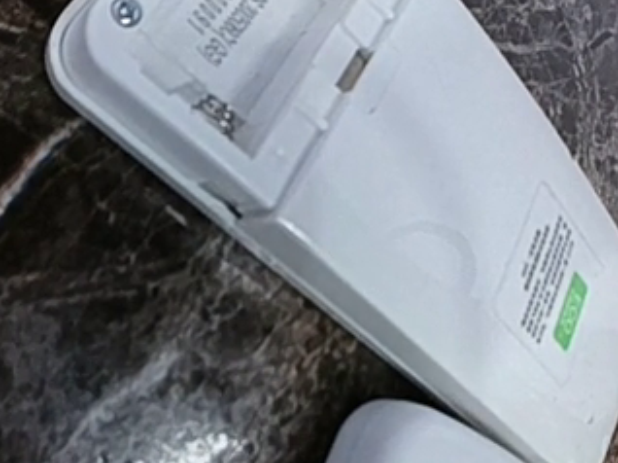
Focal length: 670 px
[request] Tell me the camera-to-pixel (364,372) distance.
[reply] ~4.5 inches
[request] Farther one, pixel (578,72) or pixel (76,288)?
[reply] Pixel (578,72)
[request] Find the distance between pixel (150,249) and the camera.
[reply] ~3.6 inches
